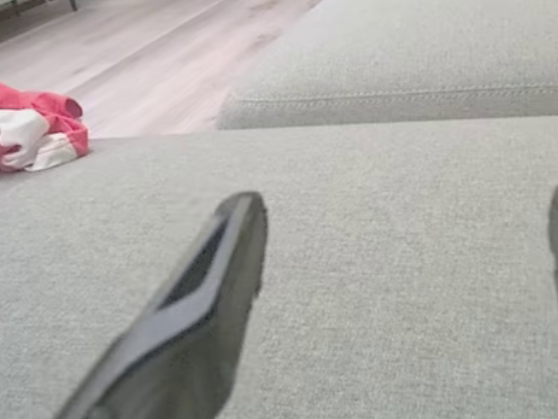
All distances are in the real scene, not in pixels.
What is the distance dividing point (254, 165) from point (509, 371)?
249 mm

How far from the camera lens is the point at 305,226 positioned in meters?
0.366

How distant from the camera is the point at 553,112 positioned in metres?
0.609

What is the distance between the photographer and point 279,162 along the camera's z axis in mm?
455

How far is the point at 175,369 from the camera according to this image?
0.082 m

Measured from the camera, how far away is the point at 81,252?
0.401m

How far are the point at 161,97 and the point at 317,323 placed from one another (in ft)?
5.523

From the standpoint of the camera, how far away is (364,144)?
0.457 meters

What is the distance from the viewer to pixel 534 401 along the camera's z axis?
0.233m

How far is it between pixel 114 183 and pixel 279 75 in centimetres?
30.4

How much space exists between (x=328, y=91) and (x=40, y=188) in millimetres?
297

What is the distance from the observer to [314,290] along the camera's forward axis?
0.315 meters

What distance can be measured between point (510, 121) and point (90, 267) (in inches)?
11.09

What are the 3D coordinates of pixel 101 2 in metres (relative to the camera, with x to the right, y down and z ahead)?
(-0.820, -0.975, 3.382)

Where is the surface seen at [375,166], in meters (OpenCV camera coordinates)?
(0.058, -0.026, 0.417)

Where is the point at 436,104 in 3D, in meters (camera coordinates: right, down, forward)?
(0.150, -0.100, 0.650)

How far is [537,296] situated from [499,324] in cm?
2.2

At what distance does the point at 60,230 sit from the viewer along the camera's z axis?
43.0cm
